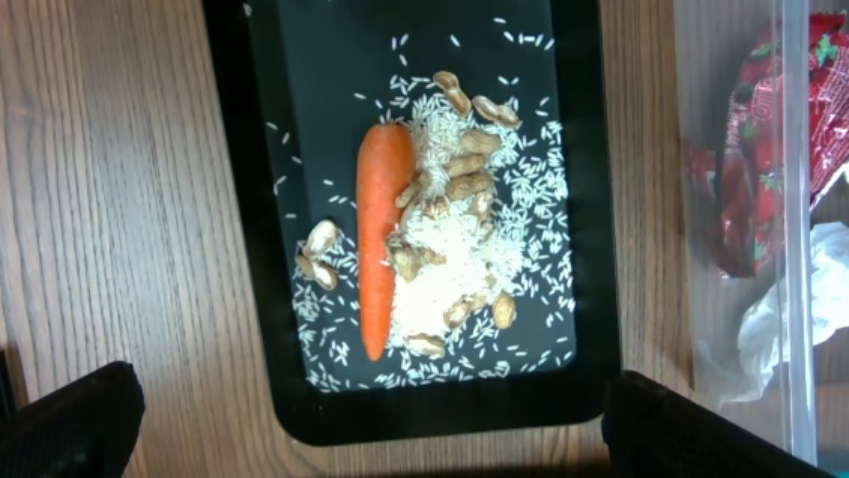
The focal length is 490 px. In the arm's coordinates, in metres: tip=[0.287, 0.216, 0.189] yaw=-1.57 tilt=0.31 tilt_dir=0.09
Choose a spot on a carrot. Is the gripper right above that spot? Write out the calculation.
Carrot: at (380, 232)
Going straight down, the gripper lands at: (381, 236)
Gap right in the image: about -0.001 m
Gap up in the image: about 0.002 m
Image right, in the arm's axes = (cos(yaw), sin(yaw)) = (cos(-1.57), sin(-1.57)) = (0.001, -1.000)
Image up, in the arm's axes = (-sin(yaw), cos(yaw)) = (1.000, 0.001)
Move = gap right * image right + gap up * image up = -0.001 * (0.001, -1.000) + 0.002 * (1.000, 0.001) = (0.002, 0.001) m
Target = tip + move = (0.287, 0.216) + (0.002, 0.001) = (0.289, 0.217) m
Length of the move = sqrt(0.002^2 + 0.001^2) = 0.002 m
Lined up (within 0.02 m)? 0.002 < 0.02, so yes
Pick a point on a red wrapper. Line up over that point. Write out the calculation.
Red wrapper: at (756, 172)
Going straight down, the gripper lands at: (381, 236)
Gap right in the image: about 0.178 m
Gap up in the image: about 0.038 m
Image right, in the arm's axes = (cos(yaw), sin(yaw)) = (cos(-1.57), sin(-1.57)) = (0.001, -1.000)
Image up, in the arm's axes = (-sin(yaw), cos(yaw)) = (1.000, 0.001)
Move = gap right * image right + gap up * image up = 0.178 * (0.001, -1.000) + 0.038 * (1.000, 0.001) = (0.038, -0.178) m
Target = tip + move = (0.287, 0.216) + (0.038, -0.178) = (0.325, 0.038) m
Length of the move = sqrt(0.038^2 + (-0.178)^2) = 0.182 m
Lined up before the move (within 0.02 m)? 0.182 >= 0.02, so no
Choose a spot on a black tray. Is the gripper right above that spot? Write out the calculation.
Black tray: at (250, 172)
Going straight down, the gripper lands at: (381, 236)
Gap right in the image: about -0.076 m
Gap up in the image: about 0.032 m
Image right, in the arm's axes = (cos(yaw), sin(yaw)) = (cos(-1.57), sin(-1.57)) = (0.001, -1.000)
Image up, in the arm's axes = (-sin(yaw), cos(yaw)) = (1.000, 0.001)
Move = gap right * image right + gap up * image up = -0.076 * (0.001, -1.000) + 0.032 * (1.000, 0.001) = (0.032, 0.076) m
Target = tip + move = (0.287, 0.216) + (0.032, 0.076) = (0.319, 0.292) m
Length of the move = sqrt(0.032^2 + 0.076^2) = 0.082 m
Lined up (within 0.02 m)? 0.082 >= 0.02, so no
